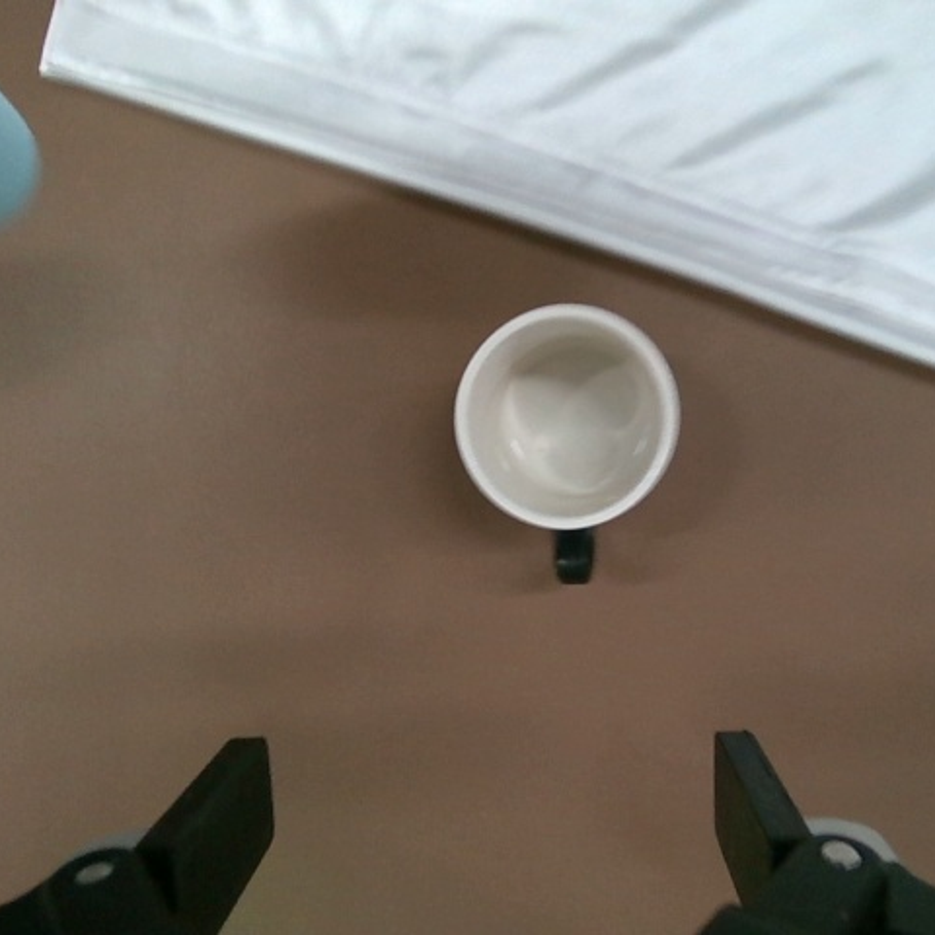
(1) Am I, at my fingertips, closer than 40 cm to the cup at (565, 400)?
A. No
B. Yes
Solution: B
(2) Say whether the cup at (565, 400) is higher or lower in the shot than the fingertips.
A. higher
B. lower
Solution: A
